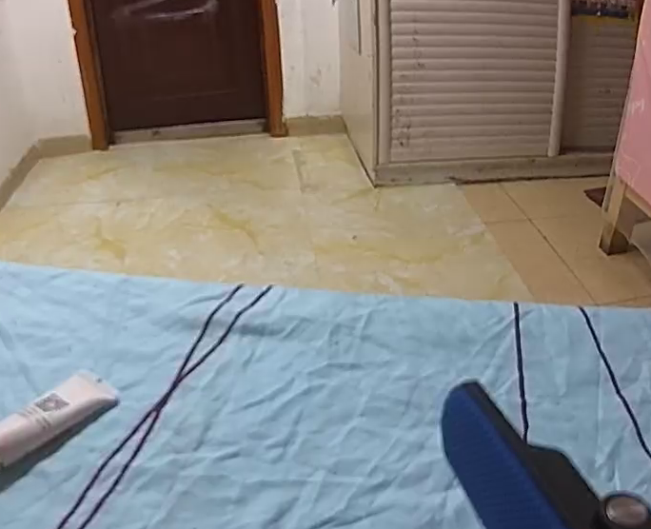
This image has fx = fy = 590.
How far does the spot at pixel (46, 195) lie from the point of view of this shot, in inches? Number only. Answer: 84.3
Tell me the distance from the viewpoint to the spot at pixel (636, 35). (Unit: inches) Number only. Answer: 79.0
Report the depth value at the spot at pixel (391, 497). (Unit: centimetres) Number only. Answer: 22.0
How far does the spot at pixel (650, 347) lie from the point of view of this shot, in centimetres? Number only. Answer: 28.8
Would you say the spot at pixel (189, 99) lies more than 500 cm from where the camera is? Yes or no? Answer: No
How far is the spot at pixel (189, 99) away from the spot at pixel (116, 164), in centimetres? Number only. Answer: 45.2
